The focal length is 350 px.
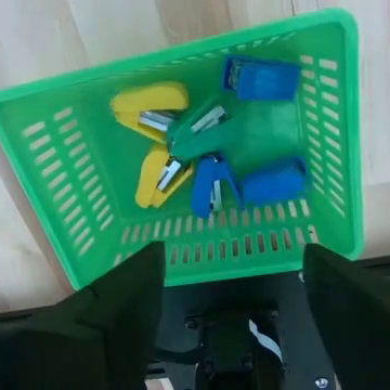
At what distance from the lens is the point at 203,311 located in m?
0.229

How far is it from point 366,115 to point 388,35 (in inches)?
1.57

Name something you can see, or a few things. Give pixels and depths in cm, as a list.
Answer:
- green basket (331, 141): 16.0 cm

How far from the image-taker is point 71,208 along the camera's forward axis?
18.8 cm

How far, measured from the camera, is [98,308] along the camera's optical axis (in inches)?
2.56

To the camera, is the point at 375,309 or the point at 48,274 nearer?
the point at 375,309

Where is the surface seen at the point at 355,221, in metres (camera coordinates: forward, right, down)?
(0.155, 0.072, 0.012)

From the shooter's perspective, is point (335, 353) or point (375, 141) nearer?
point (335, 353)

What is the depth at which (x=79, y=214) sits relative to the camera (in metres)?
0.194

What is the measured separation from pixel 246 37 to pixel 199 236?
0.114m

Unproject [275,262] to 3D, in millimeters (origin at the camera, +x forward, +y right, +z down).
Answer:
(170, 39, 33)

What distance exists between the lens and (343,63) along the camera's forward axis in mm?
129

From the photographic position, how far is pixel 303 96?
18.0 centimetres

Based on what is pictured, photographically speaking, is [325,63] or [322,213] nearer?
[325,63]

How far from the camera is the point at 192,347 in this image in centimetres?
24.7

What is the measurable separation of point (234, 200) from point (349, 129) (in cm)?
9.0

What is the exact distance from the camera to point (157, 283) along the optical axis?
0.300 ft

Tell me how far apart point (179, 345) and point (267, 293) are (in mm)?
78
